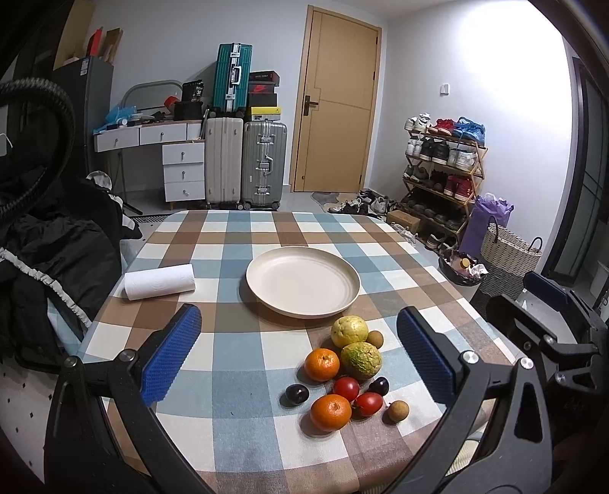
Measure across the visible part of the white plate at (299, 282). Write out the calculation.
Actual size ≈ 21.2 cm
Edges: (246, 273), (358, 291)
Size in the image = sqrt((358 - 246)^2 + (291 - 273)^2) = 113 px
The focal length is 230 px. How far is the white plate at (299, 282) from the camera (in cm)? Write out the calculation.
Depth = focal length * actual size / size in the image = 230 * 21.2 / 113 = 43.2 cm
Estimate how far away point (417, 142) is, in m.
1.738
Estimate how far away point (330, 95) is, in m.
2.236
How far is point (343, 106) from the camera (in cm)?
231.7
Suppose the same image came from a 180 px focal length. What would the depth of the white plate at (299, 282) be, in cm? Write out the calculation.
Depth = focal length * actual size / size in the image = 180 * 21.2 / 113 = 33.8 cm
